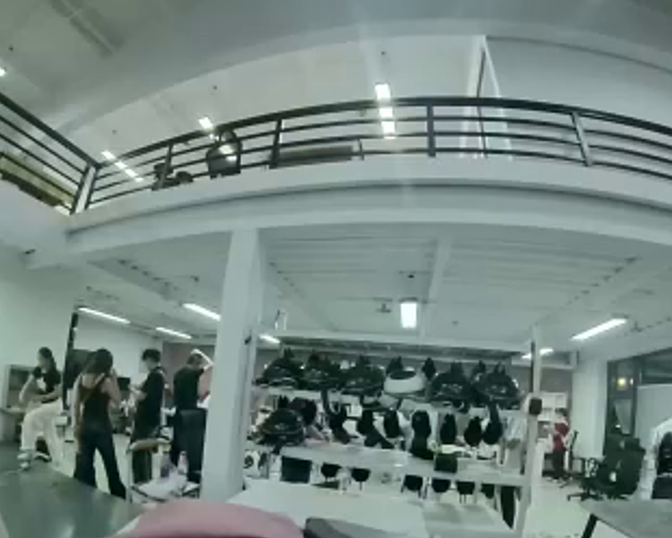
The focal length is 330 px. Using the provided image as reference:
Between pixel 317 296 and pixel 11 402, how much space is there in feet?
15.434

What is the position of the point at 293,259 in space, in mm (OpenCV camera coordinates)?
(-474, -118, 3751)

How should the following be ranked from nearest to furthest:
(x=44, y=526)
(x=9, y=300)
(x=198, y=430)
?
(x=44, y=526) < (x=198, y=430) < (x=9, y=300)

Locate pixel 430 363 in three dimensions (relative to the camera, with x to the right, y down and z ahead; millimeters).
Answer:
(785, 746, 2581)

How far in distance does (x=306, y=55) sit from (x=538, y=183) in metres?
4.484

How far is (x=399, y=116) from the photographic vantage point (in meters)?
2.960

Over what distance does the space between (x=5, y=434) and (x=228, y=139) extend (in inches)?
185.89

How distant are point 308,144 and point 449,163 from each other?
1284 millimetres

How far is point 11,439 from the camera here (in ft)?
9.133

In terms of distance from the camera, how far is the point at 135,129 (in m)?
6.301

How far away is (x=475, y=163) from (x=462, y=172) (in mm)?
121

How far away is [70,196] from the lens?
342.4 centimetres

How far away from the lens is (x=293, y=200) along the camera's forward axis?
2.568 meters

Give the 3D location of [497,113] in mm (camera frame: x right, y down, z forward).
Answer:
(1418, -1420, 2816)

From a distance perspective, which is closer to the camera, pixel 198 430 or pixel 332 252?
pixel 198 430

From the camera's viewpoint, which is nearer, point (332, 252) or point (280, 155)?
point (280, 155)

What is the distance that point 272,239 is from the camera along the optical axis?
2747 millimetres

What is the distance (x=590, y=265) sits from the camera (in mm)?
2960

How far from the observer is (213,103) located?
599.6cm

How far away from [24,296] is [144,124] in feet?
14.115

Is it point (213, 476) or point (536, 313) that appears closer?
point (213, 476)

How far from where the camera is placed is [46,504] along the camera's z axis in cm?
159.4

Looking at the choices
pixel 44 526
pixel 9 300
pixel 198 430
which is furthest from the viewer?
pixel 9 300
